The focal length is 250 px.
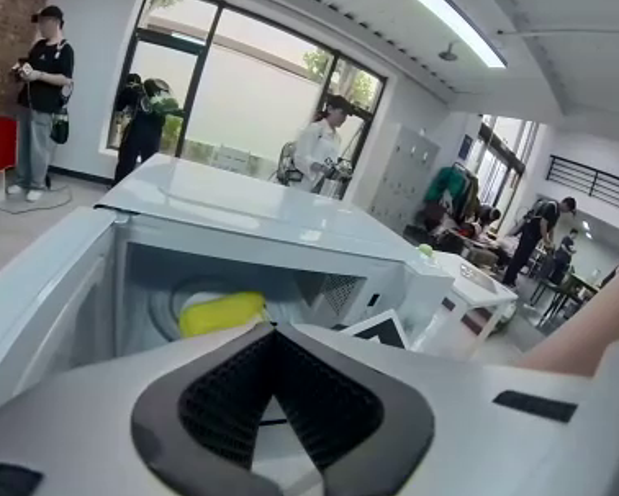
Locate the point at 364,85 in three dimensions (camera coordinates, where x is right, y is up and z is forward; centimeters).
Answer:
(87.0, 230.9, 312.0)

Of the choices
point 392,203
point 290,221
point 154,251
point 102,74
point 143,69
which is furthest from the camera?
point 392,203

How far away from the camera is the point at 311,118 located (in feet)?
10.222

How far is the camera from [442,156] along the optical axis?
3.957 m

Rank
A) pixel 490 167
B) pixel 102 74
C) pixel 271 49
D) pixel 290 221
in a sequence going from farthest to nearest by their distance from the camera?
pixel 490 167
pixel 271 49
pixel 102 74
pixel 290 221

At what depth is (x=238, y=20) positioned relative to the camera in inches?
84.07

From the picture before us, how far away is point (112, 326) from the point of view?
20.9cm

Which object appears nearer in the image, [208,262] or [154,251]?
[154,251]

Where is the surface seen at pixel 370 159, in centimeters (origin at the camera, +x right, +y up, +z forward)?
(91.3, 124.9, 341.7)

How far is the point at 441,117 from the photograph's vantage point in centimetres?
357.7

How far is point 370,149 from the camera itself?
11.272 ft

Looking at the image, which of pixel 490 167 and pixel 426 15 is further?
pixel 490 167

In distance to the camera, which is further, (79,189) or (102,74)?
(79,189)

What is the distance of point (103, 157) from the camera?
7.145ft

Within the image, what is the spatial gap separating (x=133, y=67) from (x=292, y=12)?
6.697ft

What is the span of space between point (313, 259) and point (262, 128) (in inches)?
124.57

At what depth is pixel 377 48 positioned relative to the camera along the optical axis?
2.569 meters

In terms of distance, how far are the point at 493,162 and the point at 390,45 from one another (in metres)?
3.882

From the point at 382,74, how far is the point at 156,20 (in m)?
3.166

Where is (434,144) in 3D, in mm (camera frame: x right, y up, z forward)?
(1860, 1423, 3264)

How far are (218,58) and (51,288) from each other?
332.2cm

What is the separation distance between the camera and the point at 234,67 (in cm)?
242.7

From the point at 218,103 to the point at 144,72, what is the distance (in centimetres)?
99.9
